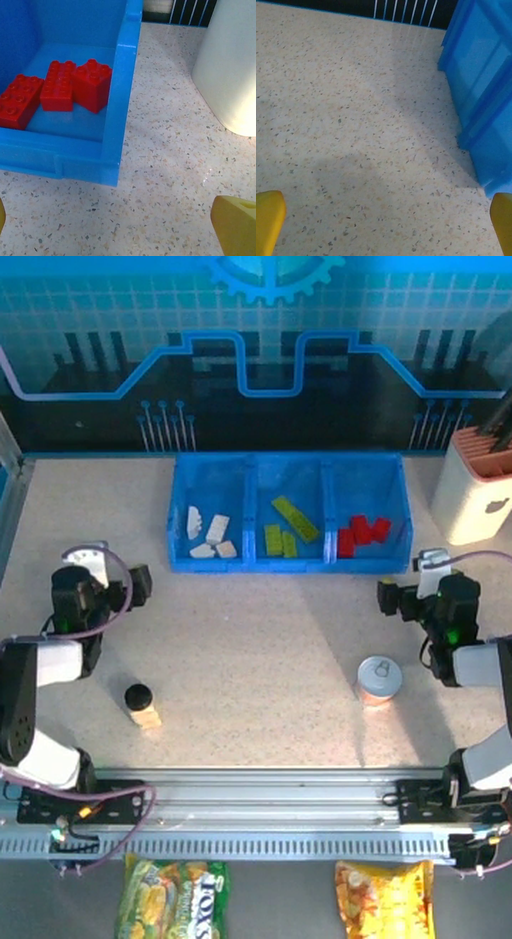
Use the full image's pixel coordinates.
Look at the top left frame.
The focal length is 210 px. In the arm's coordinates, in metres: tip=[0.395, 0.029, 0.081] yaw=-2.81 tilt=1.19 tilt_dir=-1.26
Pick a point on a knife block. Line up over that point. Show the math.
Knife block: pixel (242, 69)
Going straight down, the gripper lands at: (103, 246)
Offset right in the image ≈ 0.122 m
Offset up in the image ≈ 0.126 m
Image right, in the arm's axes = (cos(yaw), sin(yaw)) = (cos(-2.81), sin(-2.81)) = (-0.946, -0.326)
Image up, in the arm's axes = (-sin(yaw), cos(yaw)) = (0.326, -0.946)
Move = offset right × image right + offset up × image up = 0.122 × (-0.946, -0.326) + 0.126 × (0.326, -0.946) = (-0.074, -0.159) m
Target = tip + move = (0.395, 0.029) + (-0.074, -0.159) = (0.321, -0.130) m
Length of the move = √((-0.074)² + (-0.159)²) = 0.175 m
Lined up before moving (within 0.02 m)? 0.175 ≥ 0.02, so no
